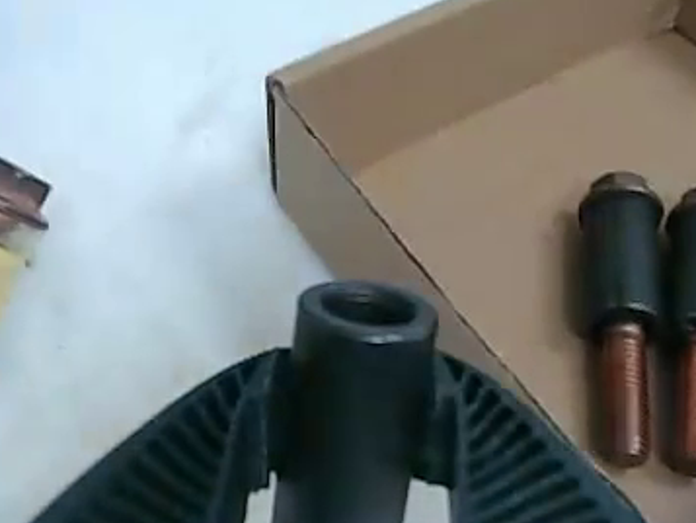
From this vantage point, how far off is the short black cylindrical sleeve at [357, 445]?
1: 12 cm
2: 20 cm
1
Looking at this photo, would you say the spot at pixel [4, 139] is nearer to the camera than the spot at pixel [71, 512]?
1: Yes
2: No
2
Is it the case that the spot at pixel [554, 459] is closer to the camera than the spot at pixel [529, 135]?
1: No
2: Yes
2
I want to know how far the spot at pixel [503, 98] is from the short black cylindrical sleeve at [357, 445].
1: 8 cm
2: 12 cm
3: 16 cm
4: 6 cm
3
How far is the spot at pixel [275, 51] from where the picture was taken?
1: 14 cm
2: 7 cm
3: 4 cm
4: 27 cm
4
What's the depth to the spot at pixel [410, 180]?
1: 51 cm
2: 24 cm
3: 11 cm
2
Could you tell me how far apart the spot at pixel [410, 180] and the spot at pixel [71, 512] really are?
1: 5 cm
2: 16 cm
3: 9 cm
2
